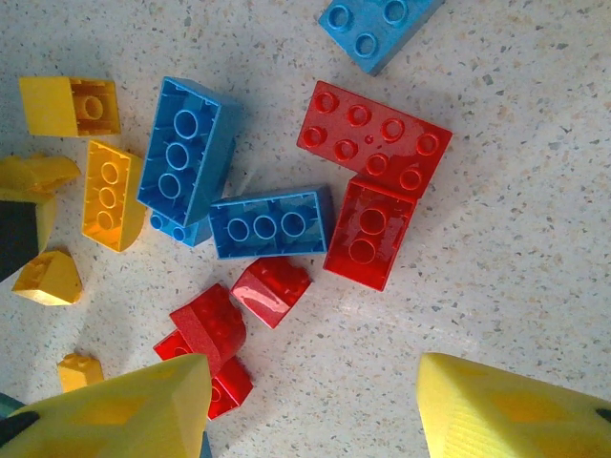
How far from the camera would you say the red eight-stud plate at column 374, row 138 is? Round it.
17 cm from the camera.
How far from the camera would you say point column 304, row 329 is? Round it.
23 cm from the camera.
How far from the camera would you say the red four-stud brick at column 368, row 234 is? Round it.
18 cm from the camera.
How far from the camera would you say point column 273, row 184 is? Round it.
21 cm from the camera.
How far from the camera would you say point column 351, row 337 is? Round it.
22 cm from the camera.
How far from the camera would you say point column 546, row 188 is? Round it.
17 cm from the camera.
